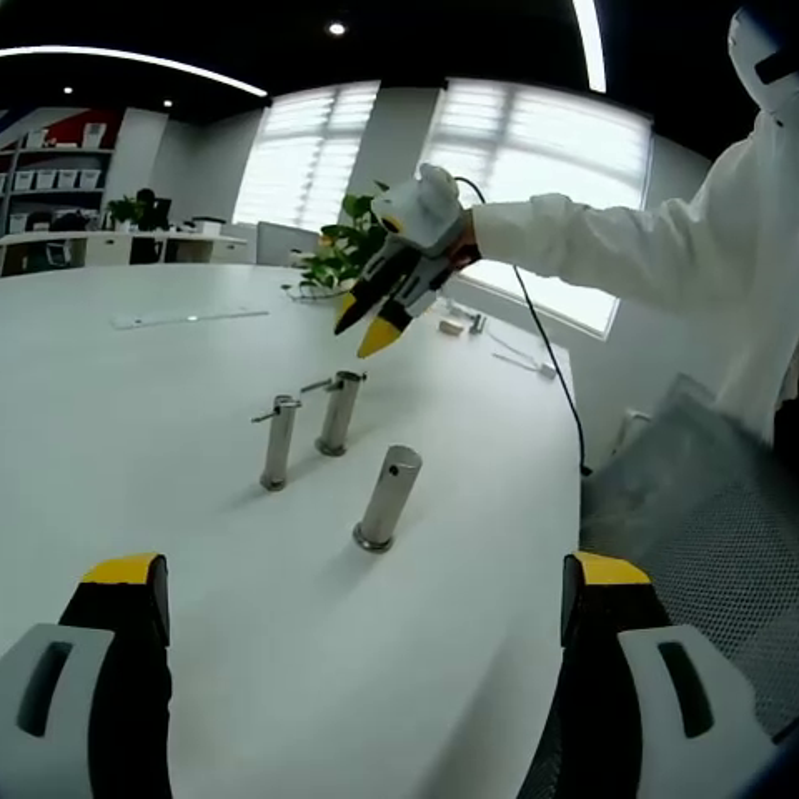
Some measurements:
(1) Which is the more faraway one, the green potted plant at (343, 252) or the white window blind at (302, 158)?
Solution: The white window blind.
